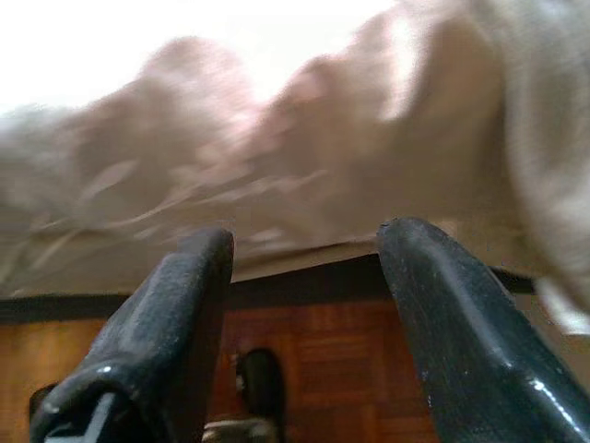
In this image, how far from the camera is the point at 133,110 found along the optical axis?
16.5cm

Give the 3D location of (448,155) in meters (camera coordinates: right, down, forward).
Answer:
(0.077, -0.030, 0.182)

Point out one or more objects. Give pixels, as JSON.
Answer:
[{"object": "wooden floor", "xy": [322, 368]}]

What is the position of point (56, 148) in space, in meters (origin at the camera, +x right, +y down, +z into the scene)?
(-0.110, -0.032, 0.173)

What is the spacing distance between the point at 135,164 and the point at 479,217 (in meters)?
0.193

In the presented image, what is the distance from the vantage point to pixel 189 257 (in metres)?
0.074

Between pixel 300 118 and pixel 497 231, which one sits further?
pixel 497 231

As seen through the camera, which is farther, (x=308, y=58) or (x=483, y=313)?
(x=308, y=58)

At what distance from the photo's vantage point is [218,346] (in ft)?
0.261

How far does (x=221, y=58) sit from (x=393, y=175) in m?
0.102

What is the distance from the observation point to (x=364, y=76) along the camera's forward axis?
0.152 meters

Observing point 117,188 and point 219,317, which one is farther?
point 117,188

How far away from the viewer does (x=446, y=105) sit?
0.160 m

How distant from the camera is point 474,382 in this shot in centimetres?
5.9

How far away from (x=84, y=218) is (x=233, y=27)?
137 millimetres

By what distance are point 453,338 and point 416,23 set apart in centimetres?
12.7

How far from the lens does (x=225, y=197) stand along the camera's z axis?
206 mm

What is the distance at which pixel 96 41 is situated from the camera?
0.160 meters
